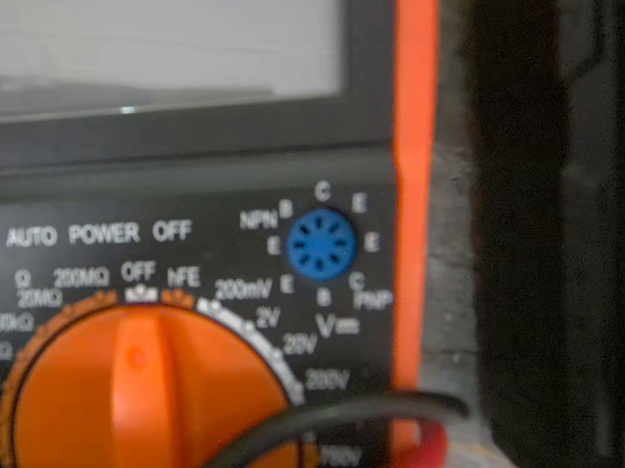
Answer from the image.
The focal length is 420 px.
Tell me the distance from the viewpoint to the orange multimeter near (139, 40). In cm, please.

5.6 cm

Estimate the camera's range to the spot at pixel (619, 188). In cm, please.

8.3 cm

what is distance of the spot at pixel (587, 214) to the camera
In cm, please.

8.4 cm

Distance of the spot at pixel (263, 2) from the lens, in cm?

6.0 cm

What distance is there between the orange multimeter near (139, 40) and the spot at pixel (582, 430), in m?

0.095 m

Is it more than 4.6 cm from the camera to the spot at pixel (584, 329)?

yes

